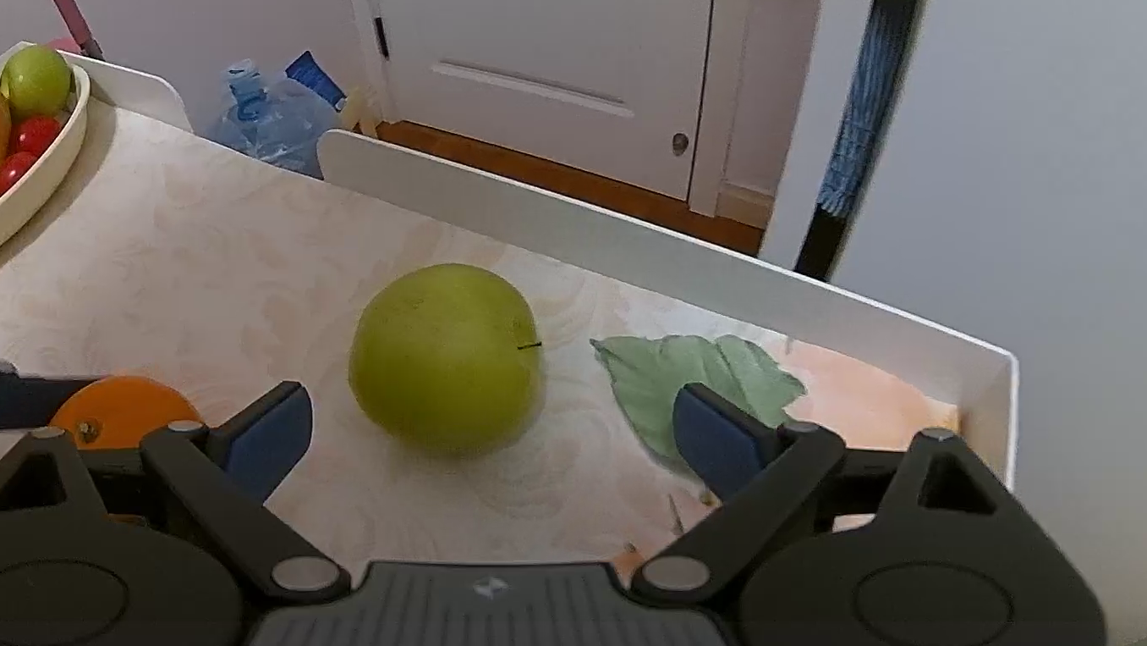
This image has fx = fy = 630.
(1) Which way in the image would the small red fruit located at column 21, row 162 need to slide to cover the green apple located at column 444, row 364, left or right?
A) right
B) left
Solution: A) right
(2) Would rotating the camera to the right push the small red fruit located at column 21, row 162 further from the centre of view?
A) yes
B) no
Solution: A) yes
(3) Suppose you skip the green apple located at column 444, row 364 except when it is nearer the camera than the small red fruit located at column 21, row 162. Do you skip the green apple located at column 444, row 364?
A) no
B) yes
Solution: A) no
